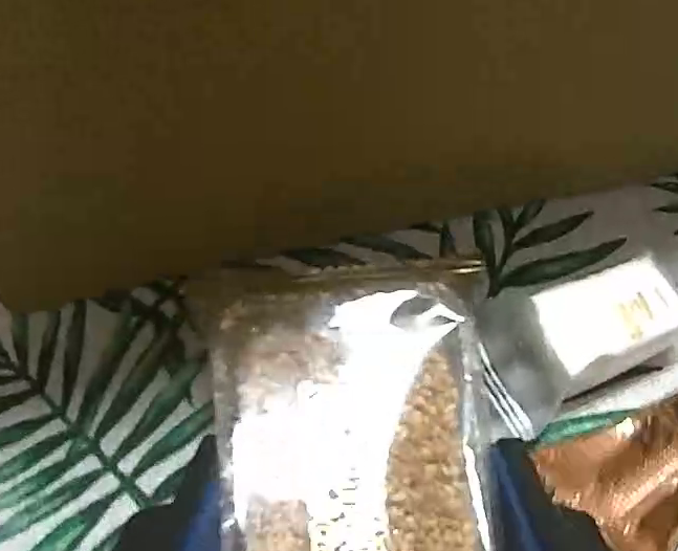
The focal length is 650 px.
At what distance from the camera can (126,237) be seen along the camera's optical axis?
139 mm

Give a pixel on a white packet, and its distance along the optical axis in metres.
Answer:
[619,329], 0.131 metres

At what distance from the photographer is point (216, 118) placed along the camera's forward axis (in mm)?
119

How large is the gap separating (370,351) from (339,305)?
12 mm

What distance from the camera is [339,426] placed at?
11.2 cm

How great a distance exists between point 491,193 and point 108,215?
3.74 inches

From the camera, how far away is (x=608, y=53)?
130 mm

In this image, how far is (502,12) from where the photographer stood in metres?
0.114

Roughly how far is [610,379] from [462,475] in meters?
0.054

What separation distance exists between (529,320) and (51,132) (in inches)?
4.12

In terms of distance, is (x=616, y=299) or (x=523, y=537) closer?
(x=523, y=537)

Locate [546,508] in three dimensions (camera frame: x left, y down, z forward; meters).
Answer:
(-0.032, 0.037, 0.093)

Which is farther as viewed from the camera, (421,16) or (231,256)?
(231,256)

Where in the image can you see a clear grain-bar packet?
(357, 507)

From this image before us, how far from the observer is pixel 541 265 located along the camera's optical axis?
16.0 centimetres

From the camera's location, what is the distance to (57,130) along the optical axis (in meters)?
0.109

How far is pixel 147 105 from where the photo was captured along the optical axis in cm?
11.2

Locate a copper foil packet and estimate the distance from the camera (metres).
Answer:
(666, 460), 0.112 metres

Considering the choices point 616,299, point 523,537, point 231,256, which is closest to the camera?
point 523,537

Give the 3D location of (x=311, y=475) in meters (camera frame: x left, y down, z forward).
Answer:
(0.005, 0.034, 0.106)
